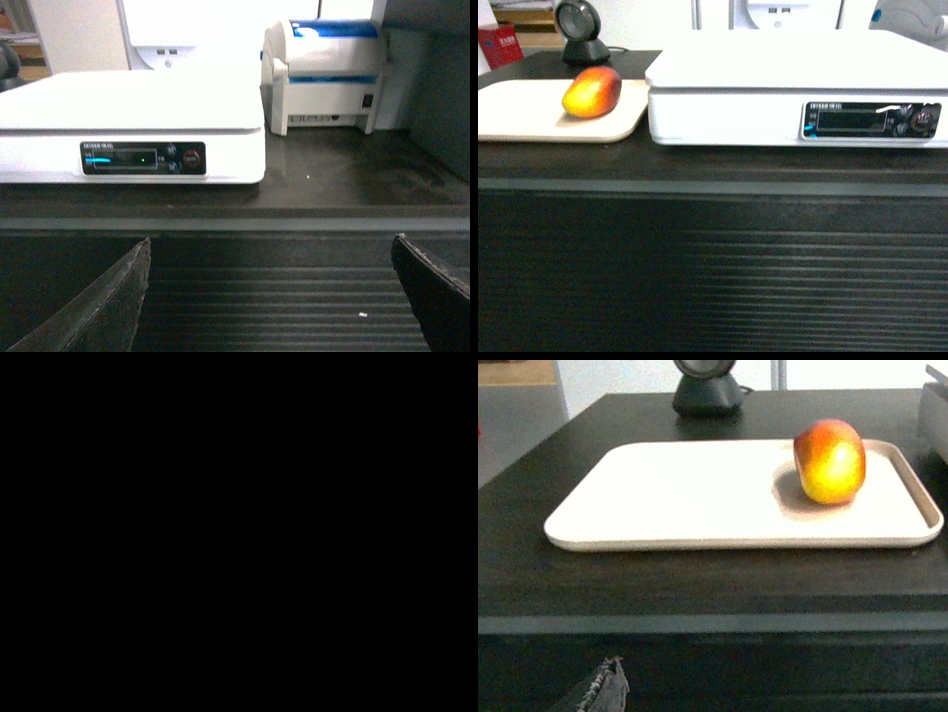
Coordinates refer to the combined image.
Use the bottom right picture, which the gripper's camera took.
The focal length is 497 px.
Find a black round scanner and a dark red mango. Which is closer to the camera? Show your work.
Black round scanner: pixel (705, 360), depth ≈ 66.6 cm
Dark red mango: pixel (830, 463), depth ≈ 39.4 cm
Comparison: 39.4 < 66.6
Closer to the camera: dark red mango
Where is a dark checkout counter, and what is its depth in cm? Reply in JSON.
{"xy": [742, 576], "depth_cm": 33.5}
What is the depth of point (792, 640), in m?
0.336
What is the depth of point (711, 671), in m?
0.345
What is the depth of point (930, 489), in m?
0.447
